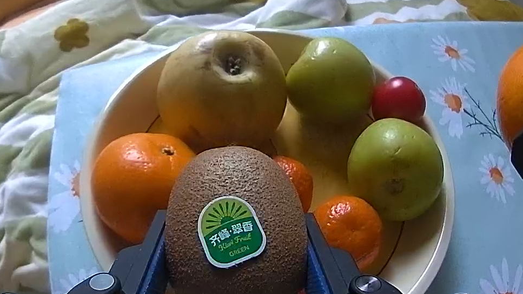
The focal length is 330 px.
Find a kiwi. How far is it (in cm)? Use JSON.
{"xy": [252, 293], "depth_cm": 8.7}
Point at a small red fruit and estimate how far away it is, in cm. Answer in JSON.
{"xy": [399, 98], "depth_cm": 16.7}
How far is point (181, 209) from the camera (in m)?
0.101
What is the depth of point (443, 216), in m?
0.141
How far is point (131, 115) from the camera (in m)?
0.186
